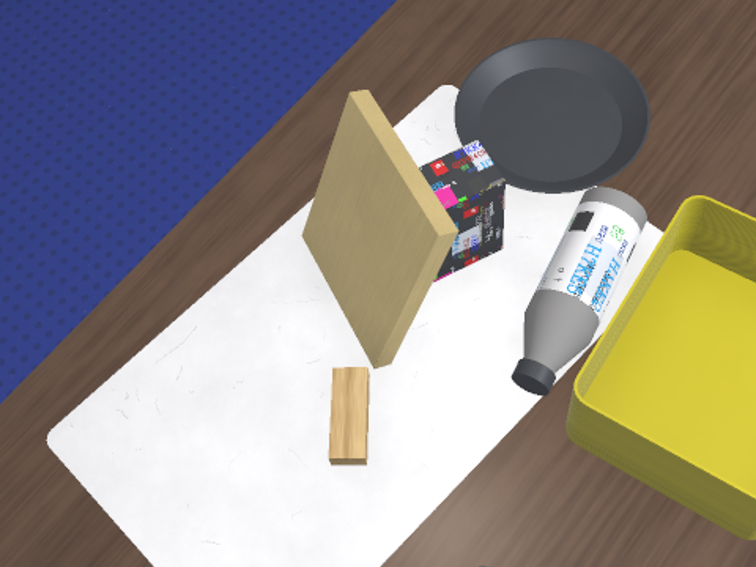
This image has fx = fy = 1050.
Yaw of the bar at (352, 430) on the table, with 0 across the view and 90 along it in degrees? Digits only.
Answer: 89
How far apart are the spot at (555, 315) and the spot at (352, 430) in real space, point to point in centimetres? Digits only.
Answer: 17
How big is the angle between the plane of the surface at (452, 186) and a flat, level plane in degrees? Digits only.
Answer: 0
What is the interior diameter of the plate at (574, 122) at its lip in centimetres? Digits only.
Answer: 16
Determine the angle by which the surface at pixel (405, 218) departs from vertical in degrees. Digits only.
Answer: 22
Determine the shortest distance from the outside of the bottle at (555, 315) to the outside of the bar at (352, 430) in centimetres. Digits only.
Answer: 11
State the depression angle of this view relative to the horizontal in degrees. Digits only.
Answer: 62
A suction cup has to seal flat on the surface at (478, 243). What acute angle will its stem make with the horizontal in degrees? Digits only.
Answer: 0
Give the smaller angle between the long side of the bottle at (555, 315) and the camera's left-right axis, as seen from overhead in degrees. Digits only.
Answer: 62
